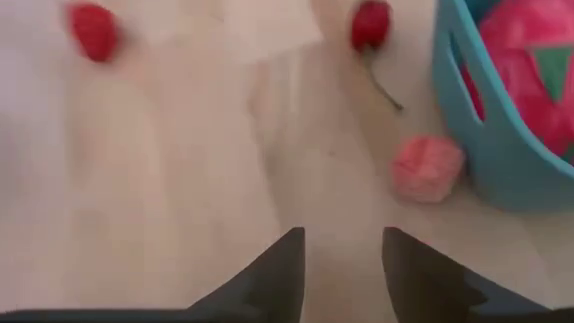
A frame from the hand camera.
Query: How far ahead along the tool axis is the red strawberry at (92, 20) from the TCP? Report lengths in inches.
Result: about 3.6 inches
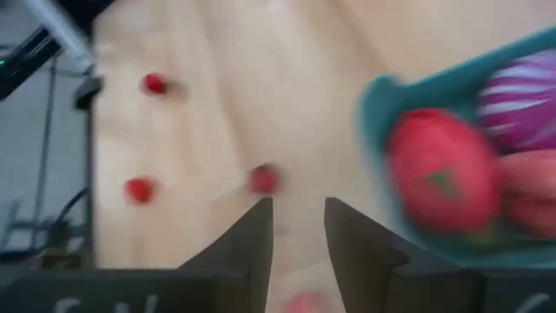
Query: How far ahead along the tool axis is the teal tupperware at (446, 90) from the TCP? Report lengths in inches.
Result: about 2.8 inches
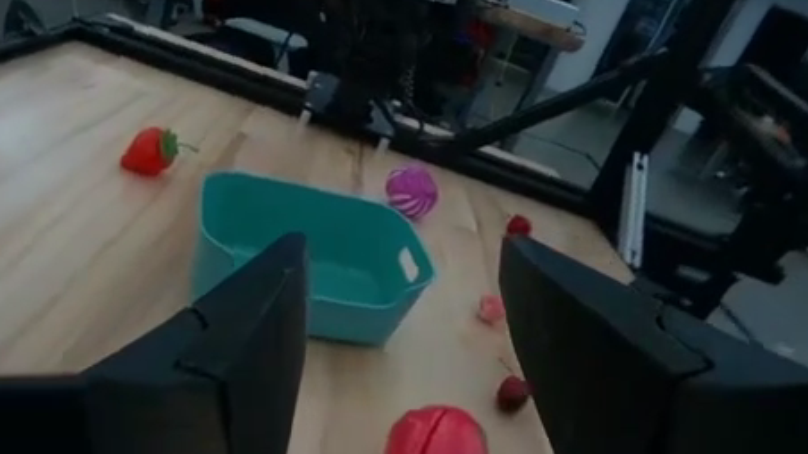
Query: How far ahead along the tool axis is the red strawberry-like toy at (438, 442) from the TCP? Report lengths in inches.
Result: about 4.5 inches
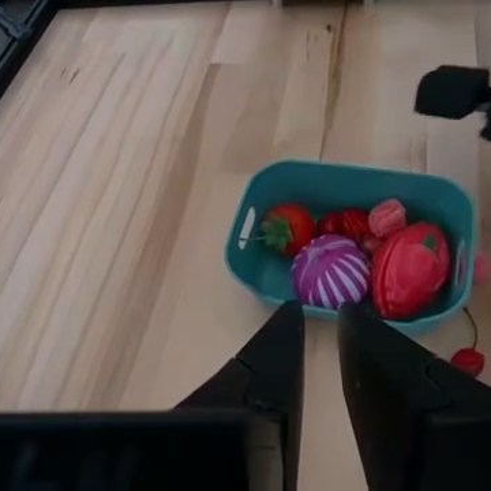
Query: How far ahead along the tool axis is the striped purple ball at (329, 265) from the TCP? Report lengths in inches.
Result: about 7.0 inches
